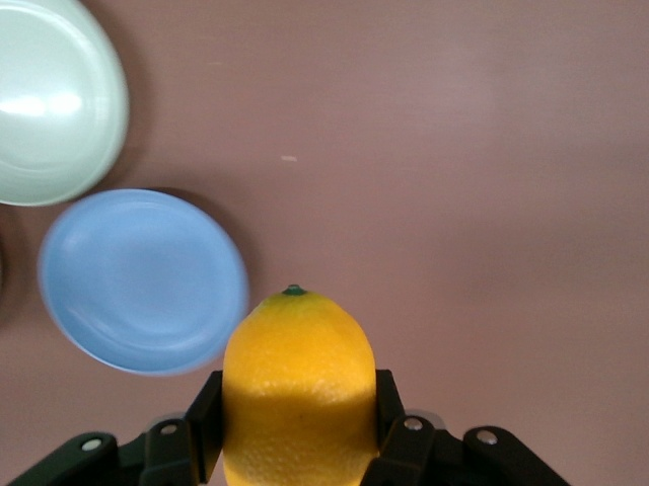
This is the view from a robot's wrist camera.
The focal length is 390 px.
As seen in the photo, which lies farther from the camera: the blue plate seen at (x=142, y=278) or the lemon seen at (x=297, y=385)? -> My answer is the blue plate.
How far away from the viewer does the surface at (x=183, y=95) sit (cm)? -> Somewhere near 35.9 cm.
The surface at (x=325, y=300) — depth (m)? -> Around 0.156 m.
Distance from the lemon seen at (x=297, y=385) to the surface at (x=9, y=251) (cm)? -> Best guess: 41.9 cm.
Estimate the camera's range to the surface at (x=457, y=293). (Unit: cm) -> Approximately 42.2 cm.
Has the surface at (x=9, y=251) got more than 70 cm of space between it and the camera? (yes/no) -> No
